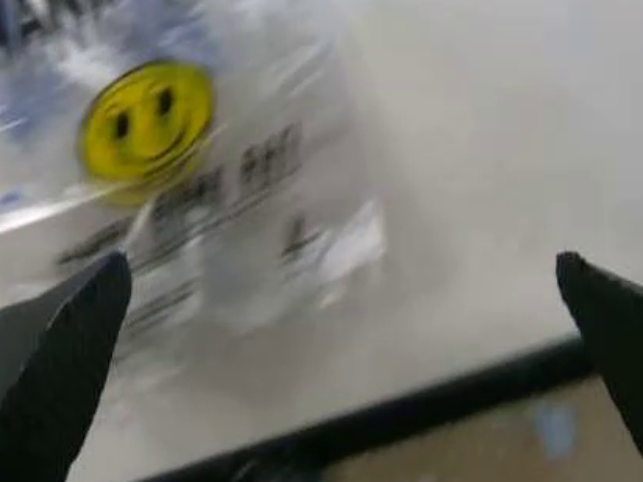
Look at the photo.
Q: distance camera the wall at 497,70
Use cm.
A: ~45.5 cm
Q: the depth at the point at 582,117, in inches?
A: ~19.0 in
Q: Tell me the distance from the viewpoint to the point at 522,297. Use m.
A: ~0.549 m
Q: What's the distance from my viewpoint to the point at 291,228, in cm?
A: ~45.0 cm
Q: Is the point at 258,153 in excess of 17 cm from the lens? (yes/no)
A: yes
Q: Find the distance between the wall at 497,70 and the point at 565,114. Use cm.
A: ~7.8 cm
